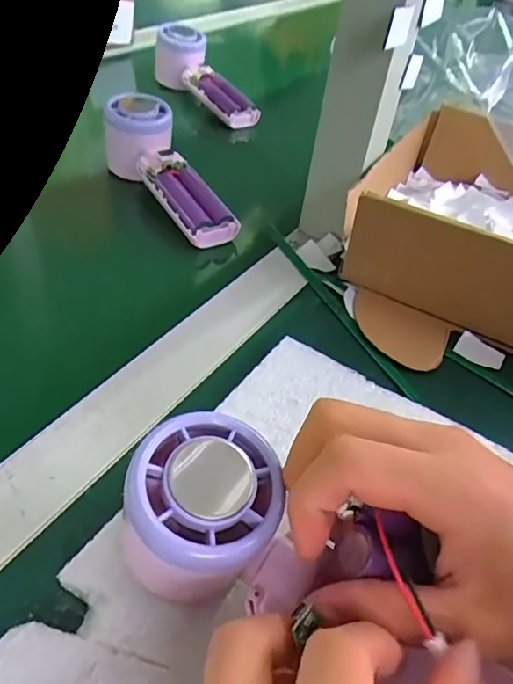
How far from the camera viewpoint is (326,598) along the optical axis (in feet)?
0.582

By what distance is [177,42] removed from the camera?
0.606 metres

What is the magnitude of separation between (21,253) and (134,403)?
536 mm

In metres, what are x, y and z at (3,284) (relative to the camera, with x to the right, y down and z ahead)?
(-0.356, -0.081, 0.761)

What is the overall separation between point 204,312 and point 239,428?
0.502ft

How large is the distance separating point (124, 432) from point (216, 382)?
5.6 cm

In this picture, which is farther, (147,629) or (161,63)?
(161,63)

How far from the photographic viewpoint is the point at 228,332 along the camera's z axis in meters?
0.347

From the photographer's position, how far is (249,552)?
7.05 inches

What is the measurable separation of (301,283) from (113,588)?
0.777 feet

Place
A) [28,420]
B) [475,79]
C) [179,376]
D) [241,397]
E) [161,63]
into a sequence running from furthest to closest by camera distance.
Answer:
1. [28,420]
2. [161,63]
3. [475,79]
4. [179,376]
5. [241,397]

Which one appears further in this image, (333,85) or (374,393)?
(333,85)

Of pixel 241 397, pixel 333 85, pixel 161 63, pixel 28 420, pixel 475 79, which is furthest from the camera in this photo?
pixel 28 420

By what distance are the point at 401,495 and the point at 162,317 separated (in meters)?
0.650

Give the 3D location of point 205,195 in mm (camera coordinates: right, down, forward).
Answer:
(-40, -114, 422)

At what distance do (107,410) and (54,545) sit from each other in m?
0.074

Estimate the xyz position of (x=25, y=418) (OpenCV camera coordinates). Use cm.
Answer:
(-35.8, 11.7, 83.7)

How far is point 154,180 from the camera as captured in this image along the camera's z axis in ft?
1.408

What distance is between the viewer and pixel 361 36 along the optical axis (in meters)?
0.322

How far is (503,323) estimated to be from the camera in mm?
347

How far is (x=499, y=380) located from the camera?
333 millimetres

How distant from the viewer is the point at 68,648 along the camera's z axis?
195 mm
